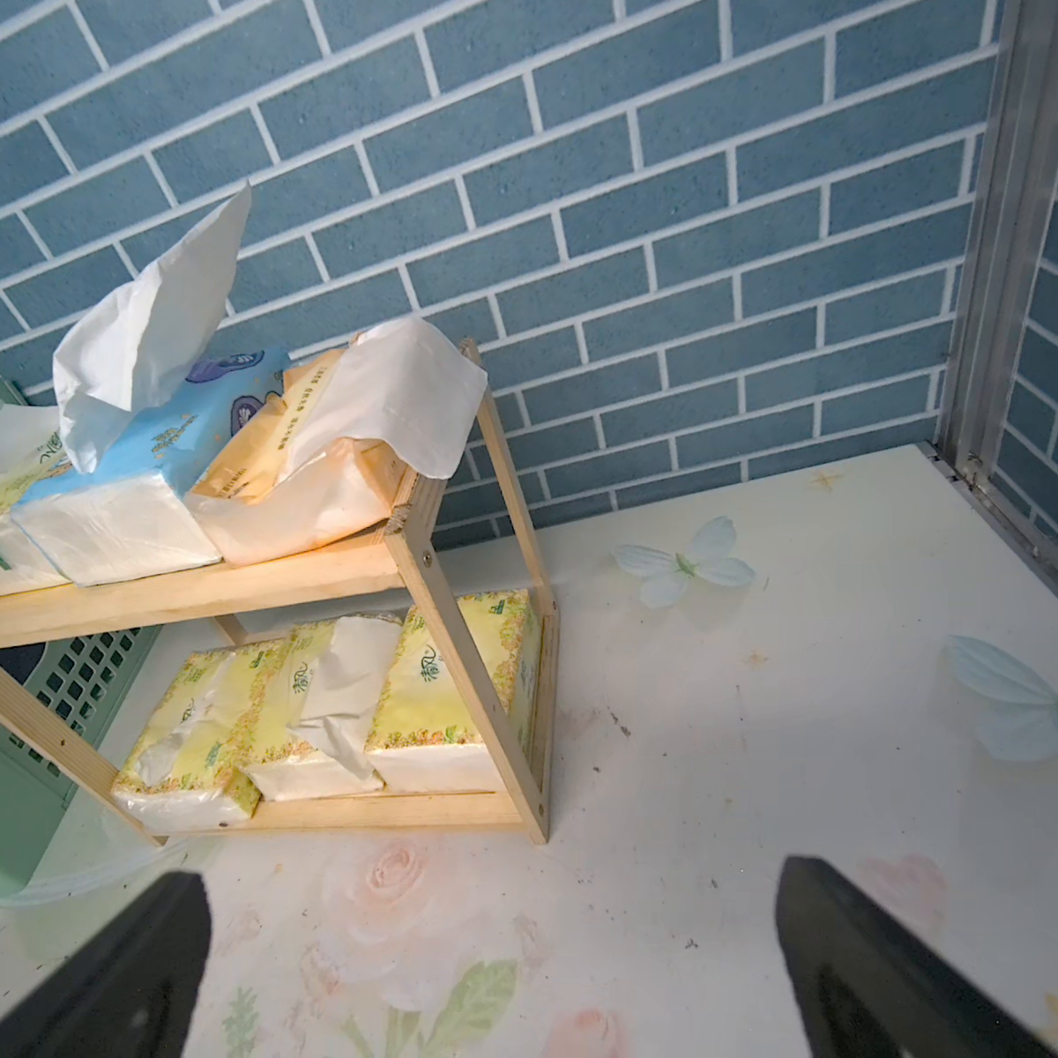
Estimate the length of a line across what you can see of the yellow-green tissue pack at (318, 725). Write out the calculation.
Actual span ~ 12.4 cm
Endpoints: (310, 797), (332, 621)
Span in the image = sqrt((332 - 310)**2 + (797 - 621)**2) = 177 px
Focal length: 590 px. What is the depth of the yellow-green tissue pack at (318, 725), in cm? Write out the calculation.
Distance from the camera = focal length * actual span / span in the image = 590 * 12.4 / 177 = 41.3 cm
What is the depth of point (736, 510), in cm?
53.2
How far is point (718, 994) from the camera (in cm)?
29.0
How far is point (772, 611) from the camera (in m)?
0.445
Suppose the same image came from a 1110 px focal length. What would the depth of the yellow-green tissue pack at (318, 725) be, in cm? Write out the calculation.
Distance from the camera = focal length * actual span / span in the image = 1110 * 12.4 / 177 = 77.8 cm
